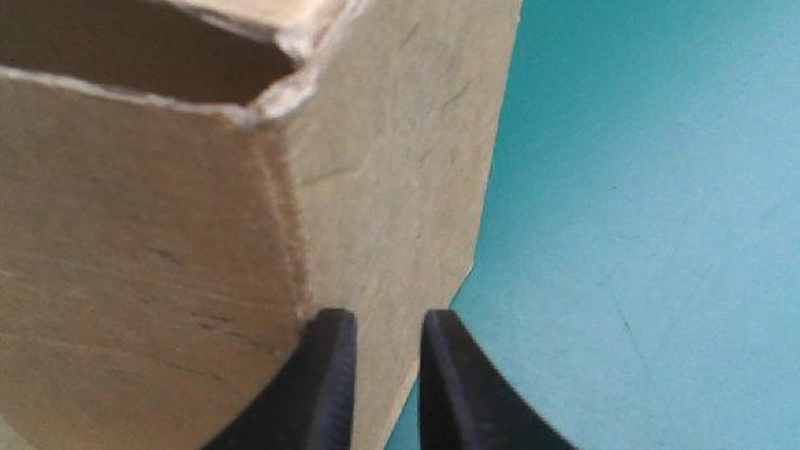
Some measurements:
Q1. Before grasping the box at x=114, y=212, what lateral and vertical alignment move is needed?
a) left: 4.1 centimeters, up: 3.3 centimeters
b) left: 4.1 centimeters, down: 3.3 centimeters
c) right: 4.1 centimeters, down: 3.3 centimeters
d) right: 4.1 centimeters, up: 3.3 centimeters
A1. a)

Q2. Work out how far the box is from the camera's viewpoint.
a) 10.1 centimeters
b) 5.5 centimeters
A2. a)

